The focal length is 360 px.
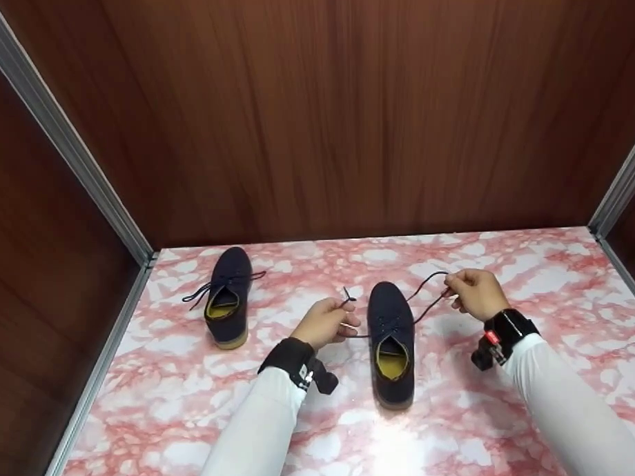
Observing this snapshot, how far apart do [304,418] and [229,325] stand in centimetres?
23.0

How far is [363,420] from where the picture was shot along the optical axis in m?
0.628

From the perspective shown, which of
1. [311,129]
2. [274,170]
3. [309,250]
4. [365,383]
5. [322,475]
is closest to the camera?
[322,475]

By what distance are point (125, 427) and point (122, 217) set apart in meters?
0.471

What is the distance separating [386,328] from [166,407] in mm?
428

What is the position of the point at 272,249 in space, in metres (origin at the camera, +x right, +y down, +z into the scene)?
(-0.114, 0.030, 0.944)

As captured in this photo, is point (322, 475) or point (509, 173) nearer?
point (322, 475)

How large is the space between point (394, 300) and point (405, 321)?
0.069 meters

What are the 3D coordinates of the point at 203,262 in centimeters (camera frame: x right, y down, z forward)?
(-28.7, 6.1, 94.8)

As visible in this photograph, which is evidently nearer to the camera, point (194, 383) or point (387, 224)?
point (194, 383)

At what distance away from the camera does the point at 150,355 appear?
0.770 metres

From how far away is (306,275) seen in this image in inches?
34.35

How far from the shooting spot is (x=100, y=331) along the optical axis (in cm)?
86.4

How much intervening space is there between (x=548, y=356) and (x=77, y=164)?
2.986 feet

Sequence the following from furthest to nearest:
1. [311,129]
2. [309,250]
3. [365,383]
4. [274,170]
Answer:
1. [309,250]
2. [274,170]
3. [311,129]
4. [365,383]

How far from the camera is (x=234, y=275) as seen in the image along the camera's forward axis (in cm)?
79.9

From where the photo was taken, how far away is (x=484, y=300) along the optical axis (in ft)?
1.833

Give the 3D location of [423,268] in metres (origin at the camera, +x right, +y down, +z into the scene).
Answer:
(0.253, 0.072, 0.846)

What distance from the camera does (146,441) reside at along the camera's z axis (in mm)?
652

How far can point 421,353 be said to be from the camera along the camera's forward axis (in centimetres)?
69.9

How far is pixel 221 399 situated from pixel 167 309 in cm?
26.8

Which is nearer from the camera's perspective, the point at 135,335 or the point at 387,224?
the point at 135,335

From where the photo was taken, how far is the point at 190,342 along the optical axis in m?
0.781
